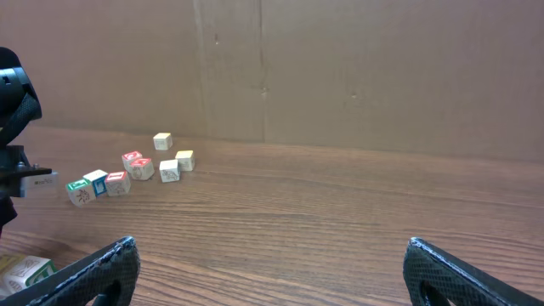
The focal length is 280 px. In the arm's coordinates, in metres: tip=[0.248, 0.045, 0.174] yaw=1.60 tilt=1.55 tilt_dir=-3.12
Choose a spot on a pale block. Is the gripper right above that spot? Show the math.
Pale block: at (117, 181)
Spot straight below the gripper: below the picture
Offset right in the picture: about -0.256 m
Offset up in the picture: about 0.317 m
Picture right, in the arm's axes = (cos(yaw), sin(yaw)) = (cos(1.60), sin(1.60)) = (-0.029, 1.000)
Picture up, in the arm's axes = (-sin(yaw), cos(yaw)) = (-1.000, -0.029)
Move = offset right * picture right + offset up * picture up = -0.256 * (-0.029, 1.000) + 0.317 * (-1.000, -0.029) = (-0.310, -0.265) m
New position = tip + move = (0.248, 0.045) + (-0.310, -0.265) = (-0.062, -0.220) m
Distance to move = sqrt((-0.310)^2 + (-0.265)^2) = 0.408 m
Lined up (within 0.02 m)? 0.408 >= 0.02, so no
